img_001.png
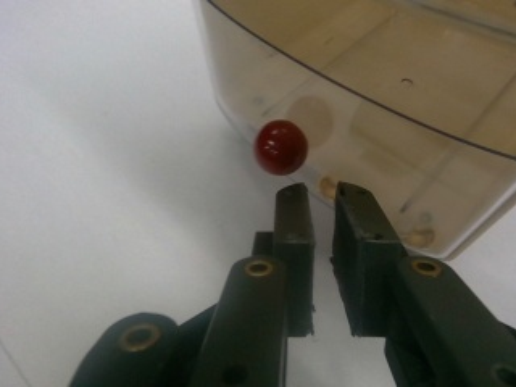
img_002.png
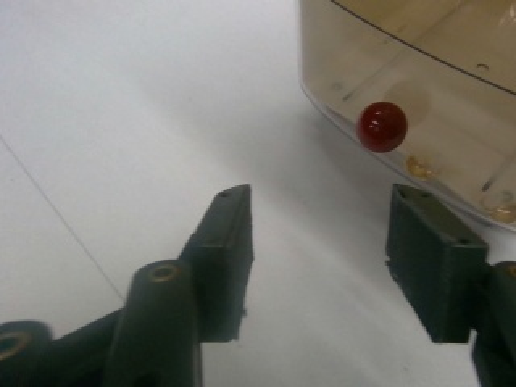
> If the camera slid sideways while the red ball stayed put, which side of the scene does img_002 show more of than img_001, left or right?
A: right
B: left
B
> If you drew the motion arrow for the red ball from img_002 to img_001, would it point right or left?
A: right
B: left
B
